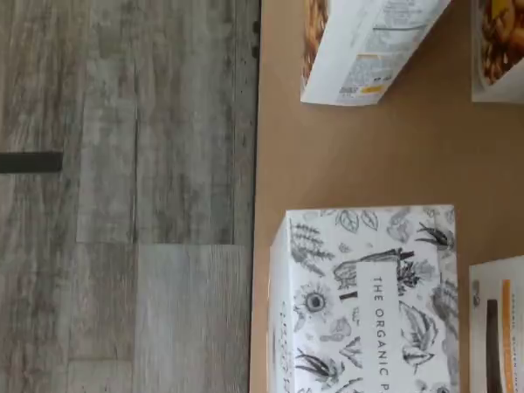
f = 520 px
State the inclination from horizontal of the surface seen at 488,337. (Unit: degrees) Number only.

89

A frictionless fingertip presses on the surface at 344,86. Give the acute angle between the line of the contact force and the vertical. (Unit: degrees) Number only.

89

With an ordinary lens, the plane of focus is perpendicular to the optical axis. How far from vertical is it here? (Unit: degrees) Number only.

79

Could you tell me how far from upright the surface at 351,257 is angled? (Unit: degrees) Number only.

85

